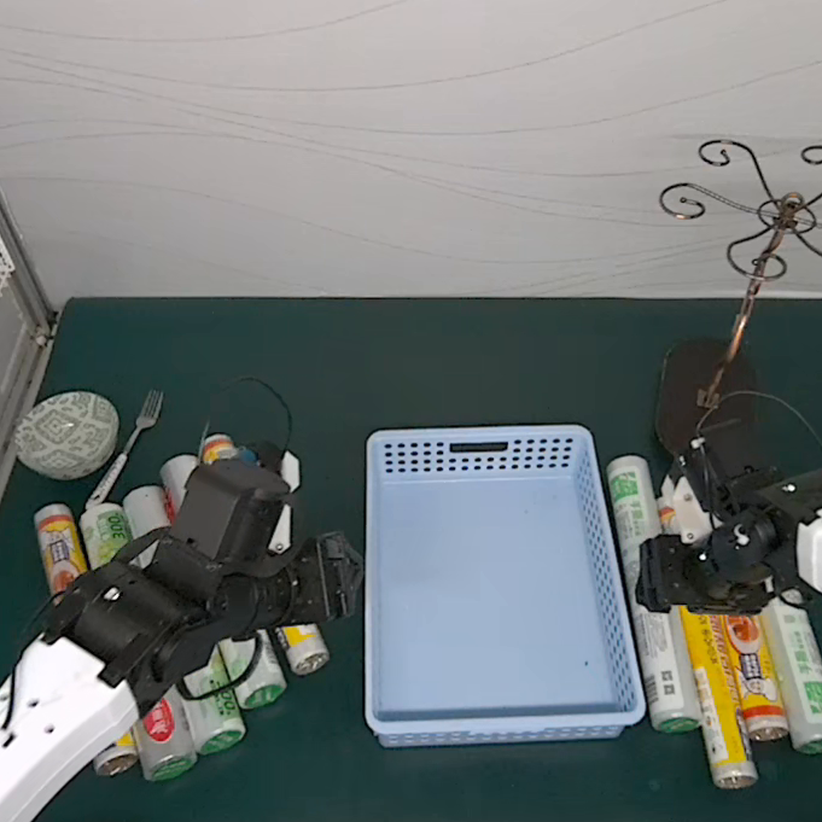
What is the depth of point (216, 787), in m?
0.826
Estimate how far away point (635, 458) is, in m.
1.024
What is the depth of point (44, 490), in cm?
104.0
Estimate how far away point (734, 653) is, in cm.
88.8
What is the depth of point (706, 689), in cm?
86.0
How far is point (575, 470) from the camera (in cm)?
103.0
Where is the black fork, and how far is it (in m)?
(155, 401), 1.114 m
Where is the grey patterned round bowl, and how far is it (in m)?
(60, 436), 1.064 m
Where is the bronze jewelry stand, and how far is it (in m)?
(707, 384), 1.096 m
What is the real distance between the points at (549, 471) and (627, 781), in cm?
34.9
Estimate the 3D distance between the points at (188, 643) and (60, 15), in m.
0.732
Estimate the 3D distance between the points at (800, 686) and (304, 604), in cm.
50.4
